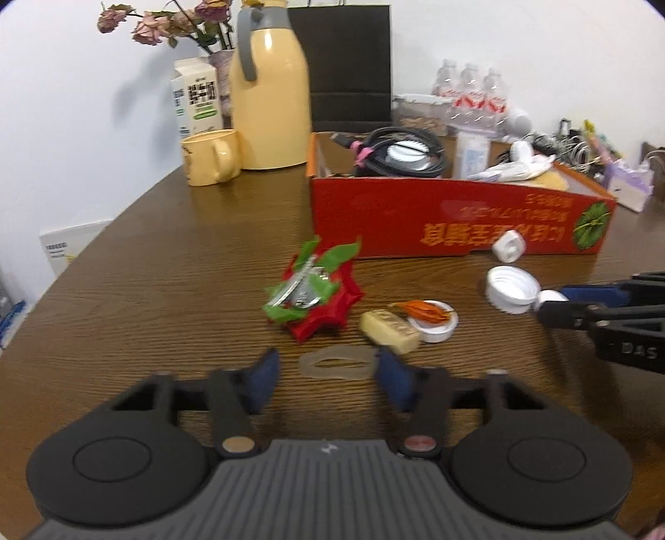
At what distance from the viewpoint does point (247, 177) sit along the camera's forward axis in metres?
0.46

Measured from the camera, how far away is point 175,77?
0.45 metres

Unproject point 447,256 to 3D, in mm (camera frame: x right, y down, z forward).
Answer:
(100, -18, 252)

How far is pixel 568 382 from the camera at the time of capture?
13.9 centimetres

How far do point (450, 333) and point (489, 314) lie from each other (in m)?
0.04

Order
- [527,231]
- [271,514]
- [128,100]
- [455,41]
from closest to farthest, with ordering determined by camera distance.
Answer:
[271,514] → [527,231] → [455,41] → [128,100]

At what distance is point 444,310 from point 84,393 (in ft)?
0.78

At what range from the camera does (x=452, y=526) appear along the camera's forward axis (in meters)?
0.04

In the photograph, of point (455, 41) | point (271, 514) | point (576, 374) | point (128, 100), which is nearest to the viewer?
point (271, 514)

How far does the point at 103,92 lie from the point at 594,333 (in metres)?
1.02

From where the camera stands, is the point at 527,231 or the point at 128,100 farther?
the point at 128,100

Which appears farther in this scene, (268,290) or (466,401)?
(268,290)

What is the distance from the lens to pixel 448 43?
547 mm

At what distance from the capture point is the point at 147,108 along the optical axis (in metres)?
0.60

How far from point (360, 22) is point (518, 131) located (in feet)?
1.53

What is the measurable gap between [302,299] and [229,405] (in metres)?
0.10

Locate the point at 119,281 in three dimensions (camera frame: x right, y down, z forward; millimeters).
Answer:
(-197, 3, 242)

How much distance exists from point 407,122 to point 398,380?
0.59 metres

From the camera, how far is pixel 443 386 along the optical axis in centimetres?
8.6

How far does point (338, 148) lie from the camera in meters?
0.40

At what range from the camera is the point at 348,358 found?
0.557 feet

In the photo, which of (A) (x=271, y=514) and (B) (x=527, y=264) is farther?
(B) (x=527, y=264)

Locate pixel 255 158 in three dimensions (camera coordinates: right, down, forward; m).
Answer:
(-0.122, -0.196, 0.473)
